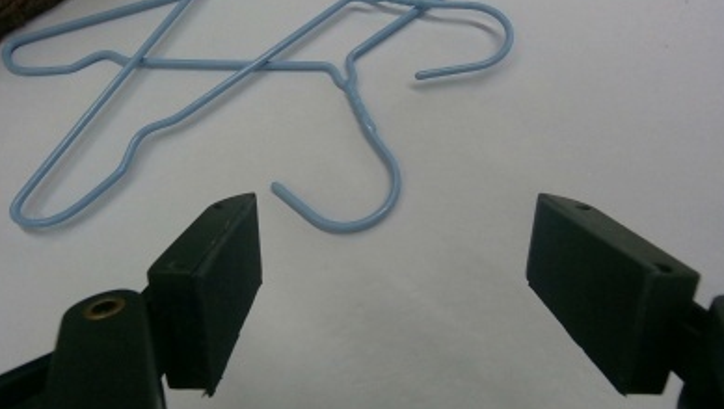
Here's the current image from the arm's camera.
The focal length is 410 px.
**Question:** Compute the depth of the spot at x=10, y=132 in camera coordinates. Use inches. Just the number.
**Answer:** 8.8

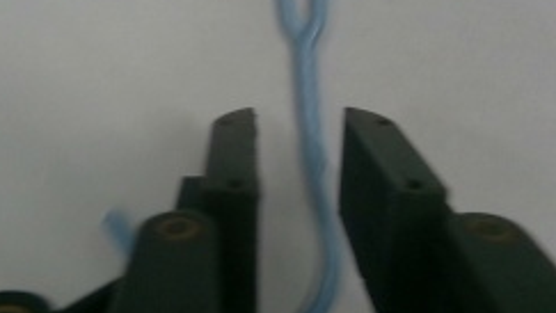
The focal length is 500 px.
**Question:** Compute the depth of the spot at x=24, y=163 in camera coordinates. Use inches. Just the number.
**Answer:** 5.1

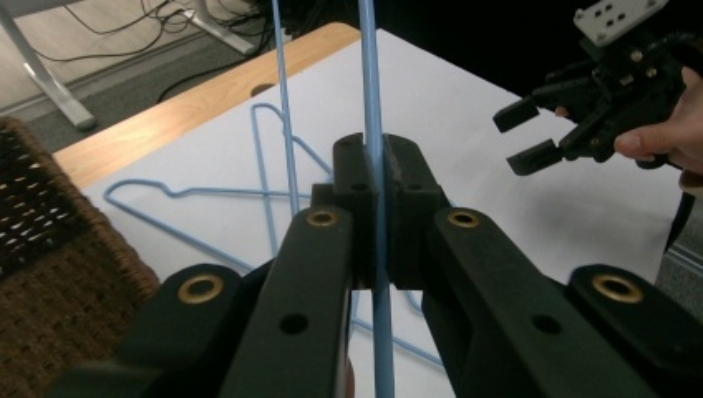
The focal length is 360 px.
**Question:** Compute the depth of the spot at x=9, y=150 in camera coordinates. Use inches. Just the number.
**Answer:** 10.5

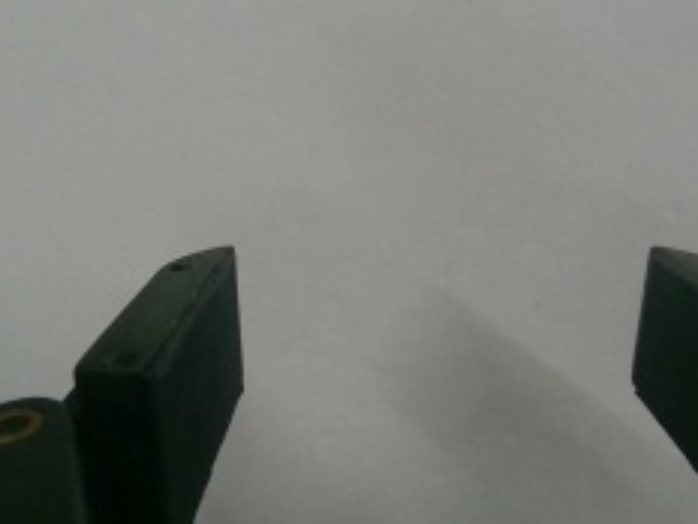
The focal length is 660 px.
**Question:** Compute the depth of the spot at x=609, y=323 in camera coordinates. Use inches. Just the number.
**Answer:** 5.4

